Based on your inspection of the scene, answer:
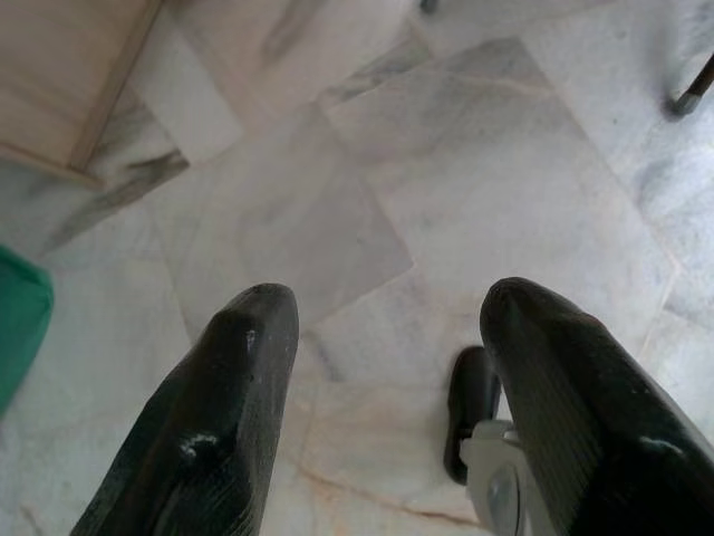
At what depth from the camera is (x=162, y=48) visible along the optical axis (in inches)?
33.66

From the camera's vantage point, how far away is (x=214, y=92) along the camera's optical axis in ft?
2.676

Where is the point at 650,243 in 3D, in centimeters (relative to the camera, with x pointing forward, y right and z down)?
(68.0, 43.9, -3.9)

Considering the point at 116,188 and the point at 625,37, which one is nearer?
the point at 625,37

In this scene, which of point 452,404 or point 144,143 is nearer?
point 452,404

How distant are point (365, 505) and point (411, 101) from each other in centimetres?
64.0

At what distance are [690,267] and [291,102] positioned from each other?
68.2 centimetres

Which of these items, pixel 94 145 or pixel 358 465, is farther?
pixel 94 145

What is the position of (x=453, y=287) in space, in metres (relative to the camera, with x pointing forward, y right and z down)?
(0.699, 0.142, 0.028)

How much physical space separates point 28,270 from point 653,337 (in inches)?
42.19

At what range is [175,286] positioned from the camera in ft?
2.555

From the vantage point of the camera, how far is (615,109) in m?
0.706

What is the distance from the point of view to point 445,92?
0.732m

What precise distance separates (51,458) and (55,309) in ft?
0.881

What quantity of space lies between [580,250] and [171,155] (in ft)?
2.346

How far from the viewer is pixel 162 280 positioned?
30.97 inches

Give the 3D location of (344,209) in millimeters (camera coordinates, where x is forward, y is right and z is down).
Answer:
(731, -28, -97)

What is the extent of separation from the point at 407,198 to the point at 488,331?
630mm

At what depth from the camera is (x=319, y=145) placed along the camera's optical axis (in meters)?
0.749

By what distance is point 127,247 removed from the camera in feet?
2.669

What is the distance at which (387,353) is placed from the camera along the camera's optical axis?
0.700m
